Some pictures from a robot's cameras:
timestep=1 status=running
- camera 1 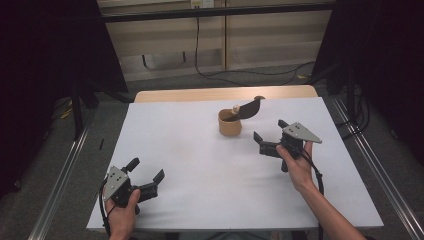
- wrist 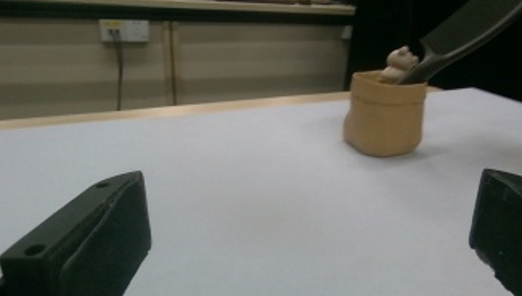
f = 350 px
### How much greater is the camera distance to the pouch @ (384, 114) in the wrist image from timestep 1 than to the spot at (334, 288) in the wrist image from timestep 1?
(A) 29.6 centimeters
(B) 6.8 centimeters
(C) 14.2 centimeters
C

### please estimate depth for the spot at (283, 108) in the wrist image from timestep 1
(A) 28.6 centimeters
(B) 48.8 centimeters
B

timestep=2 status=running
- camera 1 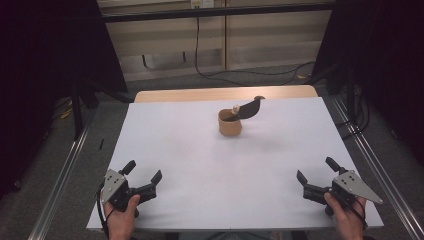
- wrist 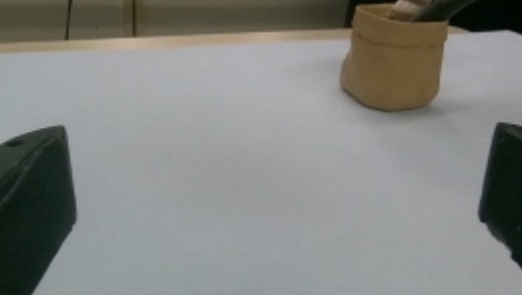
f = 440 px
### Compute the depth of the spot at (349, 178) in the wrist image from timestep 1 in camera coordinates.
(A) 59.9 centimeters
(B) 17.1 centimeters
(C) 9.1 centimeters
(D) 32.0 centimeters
D

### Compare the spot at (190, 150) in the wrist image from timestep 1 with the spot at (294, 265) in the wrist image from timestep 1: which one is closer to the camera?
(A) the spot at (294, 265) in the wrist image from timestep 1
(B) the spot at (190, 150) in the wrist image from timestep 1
A

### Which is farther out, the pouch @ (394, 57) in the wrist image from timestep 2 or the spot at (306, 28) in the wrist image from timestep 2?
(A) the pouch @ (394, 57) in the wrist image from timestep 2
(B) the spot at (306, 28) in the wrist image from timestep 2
B

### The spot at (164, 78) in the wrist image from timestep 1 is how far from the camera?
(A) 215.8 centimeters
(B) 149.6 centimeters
B

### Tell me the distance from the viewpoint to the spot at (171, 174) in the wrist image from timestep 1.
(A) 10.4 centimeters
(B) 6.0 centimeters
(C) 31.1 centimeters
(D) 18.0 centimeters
C

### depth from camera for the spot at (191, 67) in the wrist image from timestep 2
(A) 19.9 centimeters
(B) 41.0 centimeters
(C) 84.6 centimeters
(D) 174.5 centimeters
B

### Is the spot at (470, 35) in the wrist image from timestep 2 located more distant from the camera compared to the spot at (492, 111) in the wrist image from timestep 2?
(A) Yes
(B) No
A

